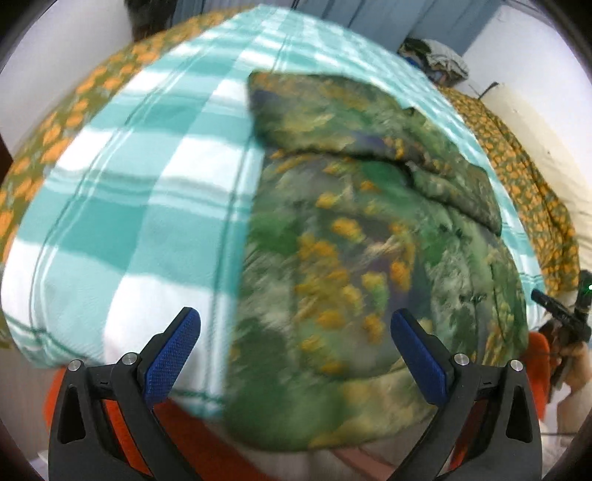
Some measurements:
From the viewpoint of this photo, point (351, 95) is 32.0 centimeters away.
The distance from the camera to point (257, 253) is 17.4 centimeters.
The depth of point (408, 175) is 27.0 centimeters.
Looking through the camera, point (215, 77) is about 27.2 centimeters away.
